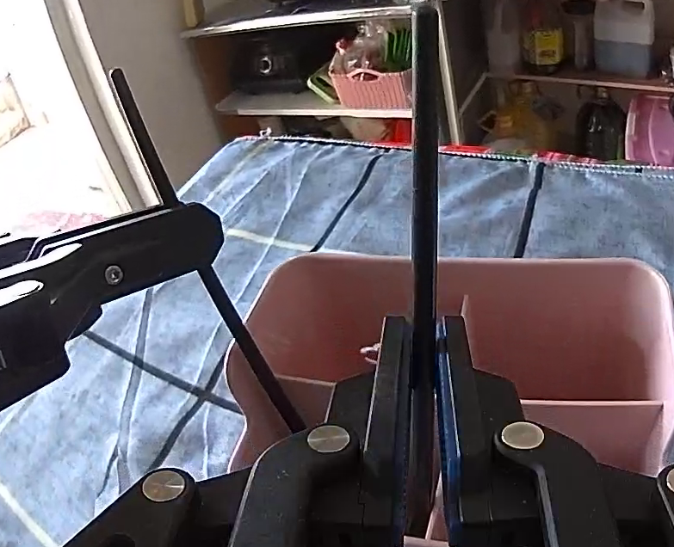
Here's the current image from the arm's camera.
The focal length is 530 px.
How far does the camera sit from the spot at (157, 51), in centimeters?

127.8

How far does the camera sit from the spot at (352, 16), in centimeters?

105.7

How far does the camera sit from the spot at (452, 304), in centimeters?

19.7

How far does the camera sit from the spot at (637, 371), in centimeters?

17.0

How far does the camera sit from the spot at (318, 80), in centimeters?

130.5

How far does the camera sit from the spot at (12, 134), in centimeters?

337.2

